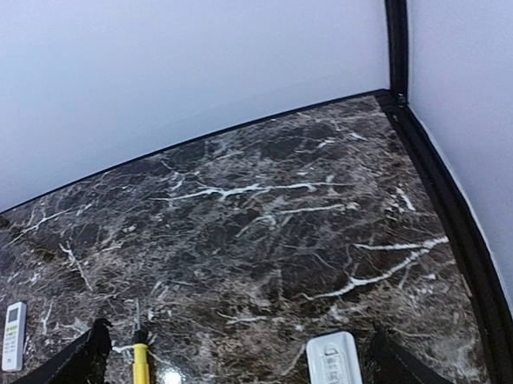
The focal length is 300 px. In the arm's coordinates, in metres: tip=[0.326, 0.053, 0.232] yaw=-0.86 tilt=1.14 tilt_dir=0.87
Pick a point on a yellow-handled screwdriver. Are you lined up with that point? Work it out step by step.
Yellow-handled screwdriver: pixel (141, 372)
Spot straight below the gripper: (308, 377)
Gap right in the image ≈ -0.198 m
Gap up in the image ≈ 0.009 m
Image right, in the arm's axes = (cos(yaw), sin(yaw)) = (cos(-0.86), sin(-0.86)) = (0.652, -0.758)
Image up, in the arm's axes = (-sin(yaw), cos(yaw)) = (0.758, 0.652)
Move = gap right · image right + gap up · image up = -0.198 · (0.652, -0.758) + 0.009 · (0.758, 0.652) = (-0.122, 0.156) m
Target = tip + move = (0.326, 0.053) + (-0.122, 0.156) = (0.204, 0.209) m
Length of the move = √((-0.122)² + 0.156²) = 0.198 m
Lined up (within 0.02 m)? 0.198 ≥ 0.02, so no
